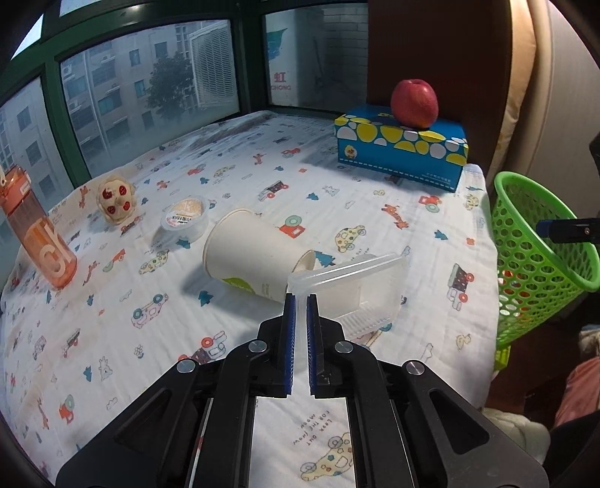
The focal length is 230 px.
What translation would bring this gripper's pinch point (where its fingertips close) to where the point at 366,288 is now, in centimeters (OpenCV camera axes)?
(4.3, -0.4, 1.7)

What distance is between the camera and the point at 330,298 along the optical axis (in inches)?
5.42

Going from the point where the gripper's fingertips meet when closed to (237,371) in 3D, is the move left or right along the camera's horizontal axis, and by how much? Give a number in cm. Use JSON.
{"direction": "left", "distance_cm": 2.1}

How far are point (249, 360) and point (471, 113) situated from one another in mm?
524

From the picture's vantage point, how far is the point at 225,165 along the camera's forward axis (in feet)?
1.407

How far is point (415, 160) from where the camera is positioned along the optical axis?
1.039ft

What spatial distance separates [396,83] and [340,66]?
80.2 centimetres

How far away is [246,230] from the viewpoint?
7.79 inches

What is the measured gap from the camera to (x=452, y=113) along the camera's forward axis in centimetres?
34.1

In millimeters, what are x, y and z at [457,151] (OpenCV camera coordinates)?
(227, -133, 264)

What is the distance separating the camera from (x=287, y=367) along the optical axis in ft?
0.238

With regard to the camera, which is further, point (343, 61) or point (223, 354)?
point (343, 61)

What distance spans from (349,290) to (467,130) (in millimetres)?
450

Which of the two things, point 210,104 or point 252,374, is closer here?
point 252,374

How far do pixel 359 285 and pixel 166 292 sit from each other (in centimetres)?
20.2

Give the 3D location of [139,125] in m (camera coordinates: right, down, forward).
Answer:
(-0.437, -0.314, 0.447)

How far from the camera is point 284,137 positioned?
517 mm

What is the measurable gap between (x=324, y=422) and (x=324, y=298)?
9.7 centimetres

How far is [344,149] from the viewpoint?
0.379 metres

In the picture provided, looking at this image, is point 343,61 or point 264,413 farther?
point 343,61

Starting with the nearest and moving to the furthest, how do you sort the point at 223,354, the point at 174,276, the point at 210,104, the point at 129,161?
the point at 223,354 → the point at 174,276 → the point at 129,161 → the point at 210,104

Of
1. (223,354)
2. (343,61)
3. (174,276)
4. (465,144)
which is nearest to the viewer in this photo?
(223,354)

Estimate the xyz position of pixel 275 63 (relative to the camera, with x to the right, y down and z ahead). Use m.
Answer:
(-0.121, -0.800, 0.800)

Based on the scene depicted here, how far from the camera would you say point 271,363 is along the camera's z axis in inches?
2.96

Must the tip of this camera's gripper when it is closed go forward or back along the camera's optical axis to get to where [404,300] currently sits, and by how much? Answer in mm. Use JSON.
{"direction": "forward", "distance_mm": 67}

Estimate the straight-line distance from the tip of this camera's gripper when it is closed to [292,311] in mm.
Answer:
27
